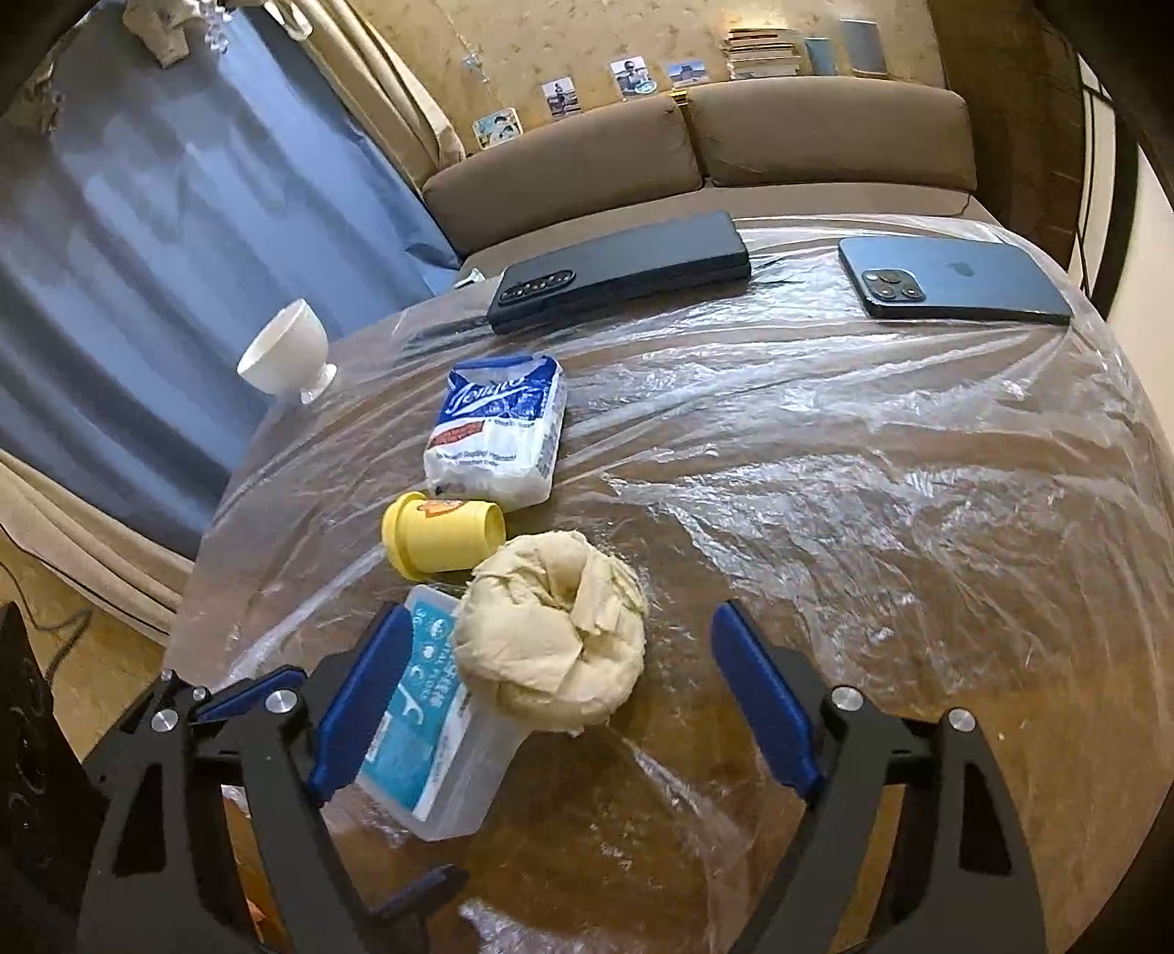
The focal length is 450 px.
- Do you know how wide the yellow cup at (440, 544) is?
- I'd put it at 0.027 m.
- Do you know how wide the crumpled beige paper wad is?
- I'd put it at 0.051 m.
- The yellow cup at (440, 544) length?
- It's about 0.047 m long.
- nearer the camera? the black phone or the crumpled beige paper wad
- The crumpled beige paper wad is the nearer one.
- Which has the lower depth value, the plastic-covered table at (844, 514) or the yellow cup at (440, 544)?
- Should be the plastic-covered table.
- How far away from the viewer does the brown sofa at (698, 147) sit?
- I'd say 1.009 m.
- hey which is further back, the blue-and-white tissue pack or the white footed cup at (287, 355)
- The white footed cup sits farther back.
